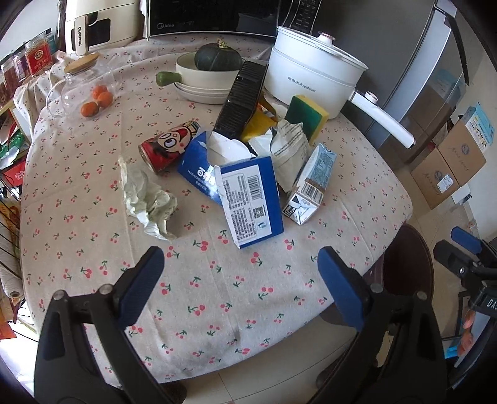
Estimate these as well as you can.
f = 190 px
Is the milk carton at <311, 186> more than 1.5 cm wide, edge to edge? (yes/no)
yes
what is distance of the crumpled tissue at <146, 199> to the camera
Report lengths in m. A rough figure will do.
Depth: 0.19 m.
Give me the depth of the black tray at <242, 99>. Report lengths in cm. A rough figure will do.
Maybe 19 cm.
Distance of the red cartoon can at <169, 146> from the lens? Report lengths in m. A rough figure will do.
0.22 m.
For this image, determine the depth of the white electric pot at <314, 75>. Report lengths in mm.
Its depth is about 306 mm.
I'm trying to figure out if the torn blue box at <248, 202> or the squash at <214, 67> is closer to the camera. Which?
The torn blue box, it seems.
